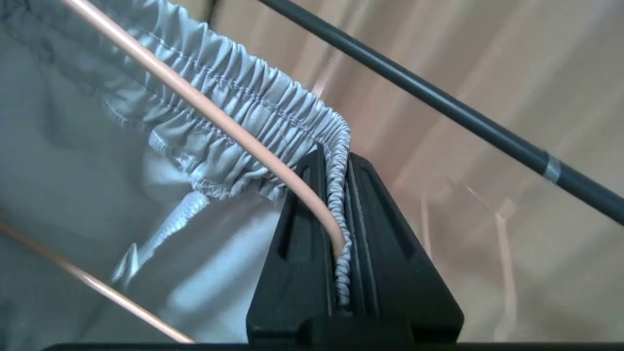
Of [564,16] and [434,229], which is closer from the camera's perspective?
[564,16]

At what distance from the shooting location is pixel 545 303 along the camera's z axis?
2.083 ft

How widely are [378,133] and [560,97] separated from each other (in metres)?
0.306

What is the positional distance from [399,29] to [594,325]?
2.243ft

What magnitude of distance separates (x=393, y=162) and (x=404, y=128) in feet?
0.259

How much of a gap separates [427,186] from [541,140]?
214 mm

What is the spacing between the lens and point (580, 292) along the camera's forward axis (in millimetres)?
597

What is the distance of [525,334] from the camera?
0.675m

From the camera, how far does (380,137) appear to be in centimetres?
66.8

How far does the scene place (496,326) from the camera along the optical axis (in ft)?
2.301

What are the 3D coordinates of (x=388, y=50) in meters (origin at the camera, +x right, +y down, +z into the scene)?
(0.146, -0.237, 0.598)

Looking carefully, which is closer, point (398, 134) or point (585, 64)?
point (585, 64)

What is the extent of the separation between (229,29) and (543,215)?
800 millimetres

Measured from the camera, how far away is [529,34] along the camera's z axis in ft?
1.612

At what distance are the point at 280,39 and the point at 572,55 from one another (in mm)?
519

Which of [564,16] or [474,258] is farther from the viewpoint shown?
[474,258]

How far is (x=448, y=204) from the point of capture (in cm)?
65.7

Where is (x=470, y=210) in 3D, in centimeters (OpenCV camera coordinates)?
(32.3, 7.0, 63.9)

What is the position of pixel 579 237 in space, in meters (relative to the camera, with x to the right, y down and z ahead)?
(0.482, 0.112, 0.563)

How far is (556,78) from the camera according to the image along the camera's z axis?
0.492 meters

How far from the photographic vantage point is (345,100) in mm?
674
